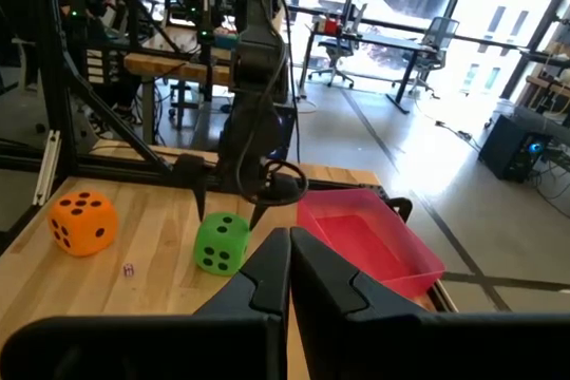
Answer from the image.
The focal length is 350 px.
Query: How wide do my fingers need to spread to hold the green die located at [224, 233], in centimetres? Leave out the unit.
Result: 8.0
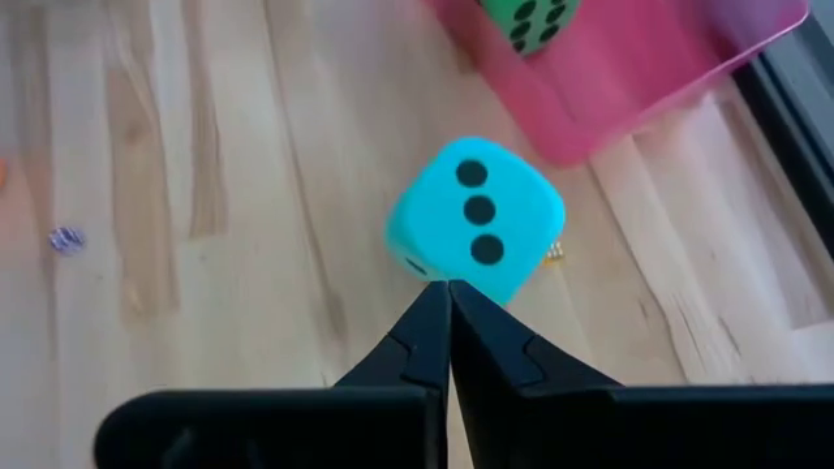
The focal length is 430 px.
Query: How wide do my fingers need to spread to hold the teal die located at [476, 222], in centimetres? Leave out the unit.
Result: 7.9
